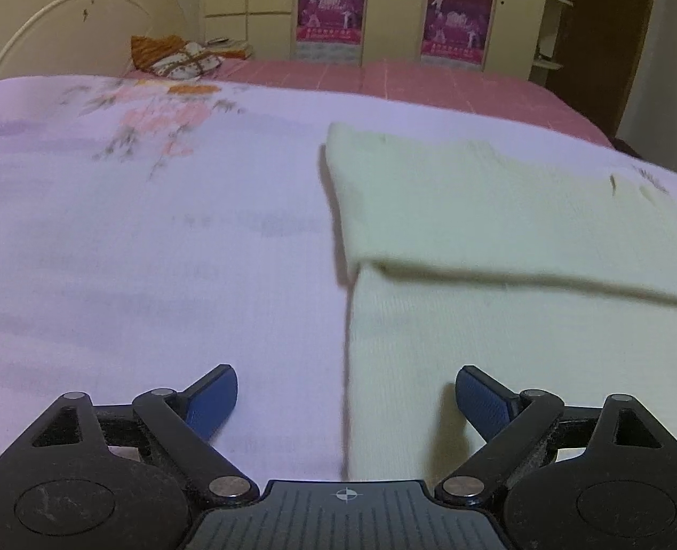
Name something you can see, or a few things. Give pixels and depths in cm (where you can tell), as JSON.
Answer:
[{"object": "patterned cushion", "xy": [182, 56], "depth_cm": 140.7}, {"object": "cream headboard", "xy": [54, 8]}, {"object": "floral bedsheet", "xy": [107, 254], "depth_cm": 18.9}, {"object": "pink checked blanket", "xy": [400, 83], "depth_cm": 133.6}, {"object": "pale cream garment", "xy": [534, 238], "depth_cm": 23.1}]

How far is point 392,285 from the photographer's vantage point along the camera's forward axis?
7.26 inches

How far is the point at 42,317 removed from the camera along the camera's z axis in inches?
6.09

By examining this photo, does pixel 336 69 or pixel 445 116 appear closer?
pixel 445 116

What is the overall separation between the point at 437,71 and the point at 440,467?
1.79 metres

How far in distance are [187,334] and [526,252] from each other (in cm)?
18.7

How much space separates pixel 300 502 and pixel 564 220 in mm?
274

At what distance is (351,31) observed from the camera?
2.04m

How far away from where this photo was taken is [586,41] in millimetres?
2238

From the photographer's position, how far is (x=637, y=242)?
9.79 inches

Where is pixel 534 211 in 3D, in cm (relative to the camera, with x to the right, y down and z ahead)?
(13.8, -4.5, 25.6)

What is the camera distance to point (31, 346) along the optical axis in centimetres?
14.2

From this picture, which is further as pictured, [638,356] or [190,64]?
[190,64]

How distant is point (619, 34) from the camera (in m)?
2.14

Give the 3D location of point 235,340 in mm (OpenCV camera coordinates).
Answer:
(-42, 27, 158)

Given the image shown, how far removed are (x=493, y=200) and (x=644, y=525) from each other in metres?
0.24

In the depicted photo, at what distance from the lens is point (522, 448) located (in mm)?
71
